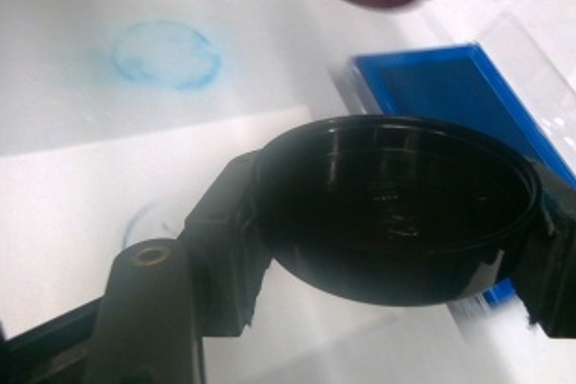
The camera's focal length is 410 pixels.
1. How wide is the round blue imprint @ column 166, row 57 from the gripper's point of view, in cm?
Roughly 4.8cm
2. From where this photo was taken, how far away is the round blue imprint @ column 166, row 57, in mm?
Roughly 195mm
